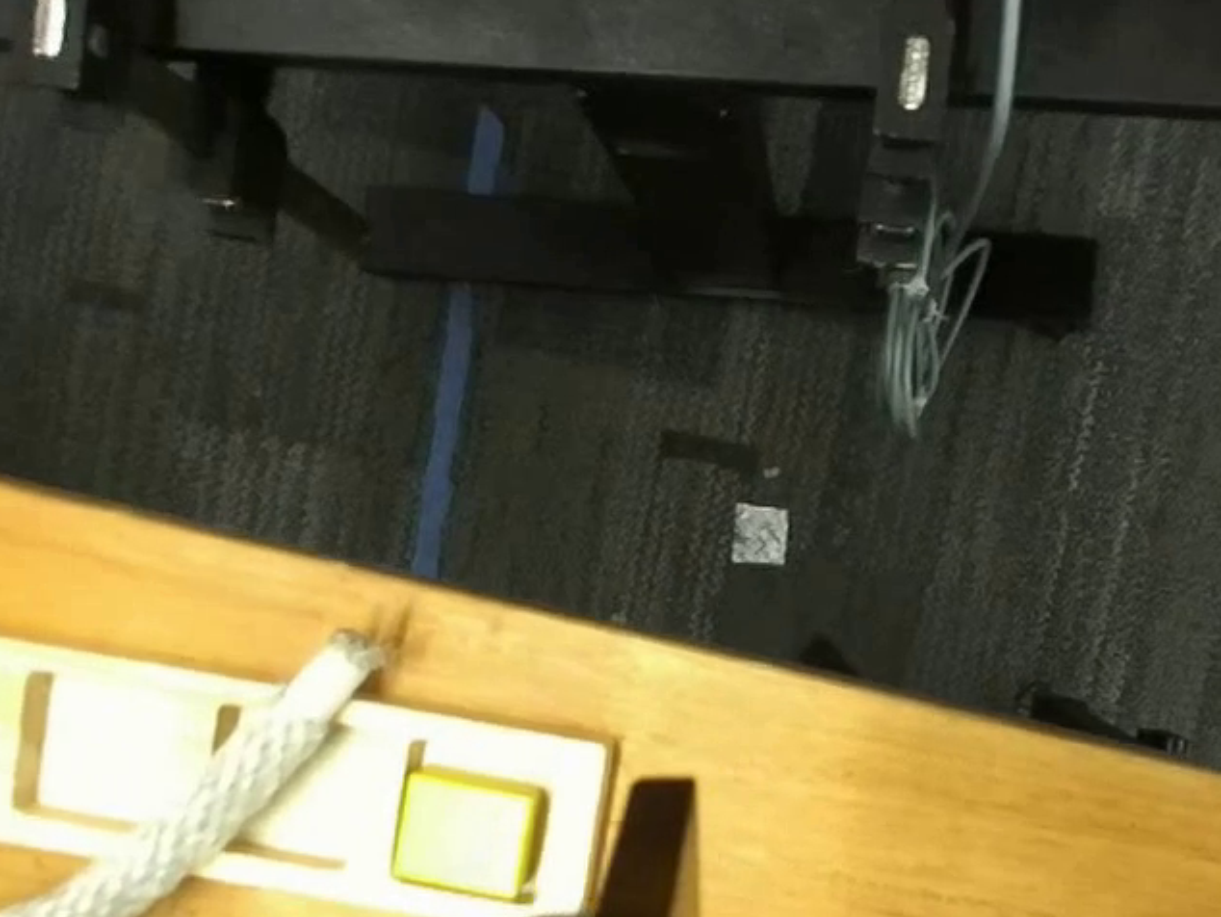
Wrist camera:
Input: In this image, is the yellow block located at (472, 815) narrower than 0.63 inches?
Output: no
